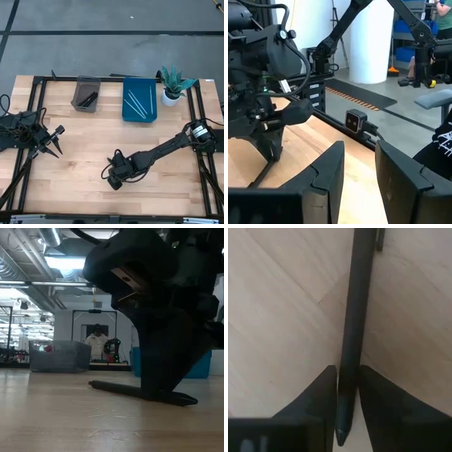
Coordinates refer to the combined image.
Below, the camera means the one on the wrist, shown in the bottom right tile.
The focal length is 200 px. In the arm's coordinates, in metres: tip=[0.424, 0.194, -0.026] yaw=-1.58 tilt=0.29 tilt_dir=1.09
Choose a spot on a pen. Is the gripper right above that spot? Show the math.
Pen: pixel (353, 321)
Spot straight below the gripper: (352, 373)
Gap right in the picture ~ 0.004 m
Gap up in the picture ~ 0.031 m
Picture right, in the arm's axes = (cos(yaw), sin(yaw)) = (cos(-1.58), sin(-1.58)) = (-0.009, -1.000)
Picture up, in the arm's axes = (-sin(yaw), cos(yaw)) = (1.000, -0.009)
Move = gap right * picture right + gap up * picture up = 0.004 * (-0.009, -1.000) + 0.031 * (1.000, -0.009) = (0.031, -0.004) m
Goal = tip + move = (0.424, 0.194) + (0.031, -0.004) = (0.455, 0.190) m
Distance to move = sqrt(0.031**2 + (-0.004)**2) = 0.031 m
Lined up (within 0.02 m)? 0.031 >= 0.02, so no
